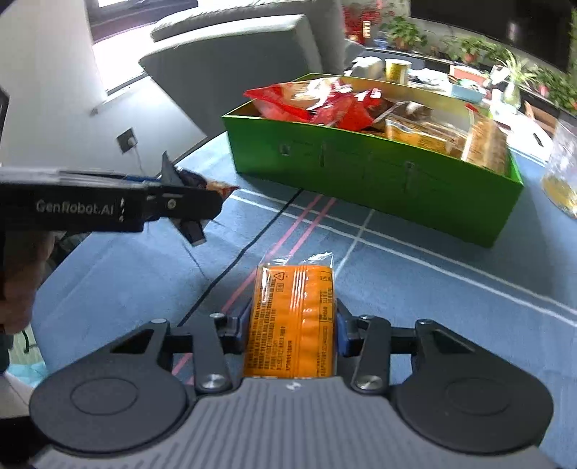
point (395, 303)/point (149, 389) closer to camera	Point (149, 389)
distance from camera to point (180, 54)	20.7 in
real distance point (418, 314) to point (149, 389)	6.2 in
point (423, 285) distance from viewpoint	6.7 in
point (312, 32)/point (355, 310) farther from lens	Point (312, 32)
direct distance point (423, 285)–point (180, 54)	28.7 in
